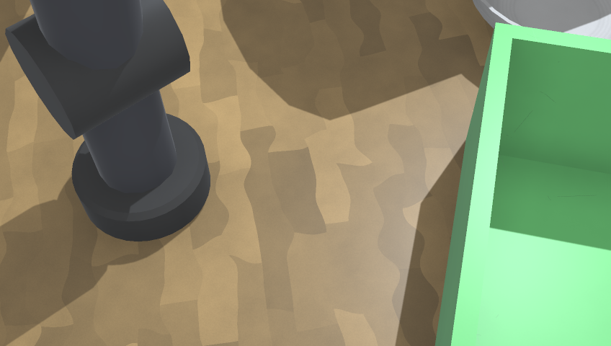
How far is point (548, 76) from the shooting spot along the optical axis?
484 mm

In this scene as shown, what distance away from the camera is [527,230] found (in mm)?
525

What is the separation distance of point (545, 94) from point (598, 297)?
0.440ft

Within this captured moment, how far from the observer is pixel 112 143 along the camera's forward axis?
464 millimetres

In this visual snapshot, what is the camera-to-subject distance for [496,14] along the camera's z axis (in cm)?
56.9

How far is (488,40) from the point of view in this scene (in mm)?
626

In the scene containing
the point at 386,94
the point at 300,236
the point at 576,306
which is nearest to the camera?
the point at 576,306

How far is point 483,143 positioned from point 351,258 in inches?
5.45

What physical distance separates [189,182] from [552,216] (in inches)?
9.74

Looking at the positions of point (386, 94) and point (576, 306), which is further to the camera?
point (386, 94)

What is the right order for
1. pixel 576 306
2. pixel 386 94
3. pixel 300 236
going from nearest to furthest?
pixel 576 306 → pixel 300 236 → pixel 386 94

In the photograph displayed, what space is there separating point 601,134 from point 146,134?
0.974 feet

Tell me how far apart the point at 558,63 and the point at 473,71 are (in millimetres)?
138

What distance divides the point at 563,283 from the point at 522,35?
0.533 feet

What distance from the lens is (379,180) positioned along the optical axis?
1.815 ft

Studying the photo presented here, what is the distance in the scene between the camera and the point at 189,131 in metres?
0.537

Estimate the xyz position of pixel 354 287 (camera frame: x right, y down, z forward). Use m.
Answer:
(0.032, 0.075, 0.507)

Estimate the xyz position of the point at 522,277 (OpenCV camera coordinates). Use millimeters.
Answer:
(142, 68, 506)

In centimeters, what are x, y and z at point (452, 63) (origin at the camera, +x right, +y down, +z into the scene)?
(11.6, -8.6, 61.3)

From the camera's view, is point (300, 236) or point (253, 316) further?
point (300, 236)

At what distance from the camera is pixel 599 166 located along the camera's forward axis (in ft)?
1.788

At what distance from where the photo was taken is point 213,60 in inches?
24.43
